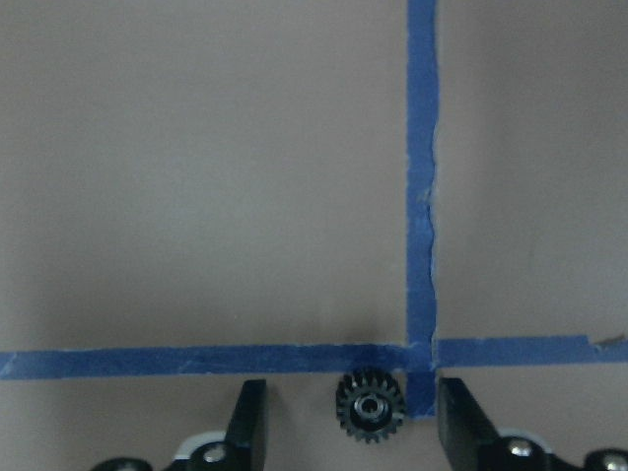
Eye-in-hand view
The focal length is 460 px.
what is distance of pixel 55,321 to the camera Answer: 6.0 inches.
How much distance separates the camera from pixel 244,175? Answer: 5.7 inches.
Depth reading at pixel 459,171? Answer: 5.7 inches.
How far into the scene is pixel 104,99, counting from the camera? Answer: 5.6 inches.
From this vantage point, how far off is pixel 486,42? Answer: 5.5 inches.
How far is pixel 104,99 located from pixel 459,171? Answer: 4.5 inches.
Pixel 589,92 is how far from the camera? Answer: 5.5 inches.
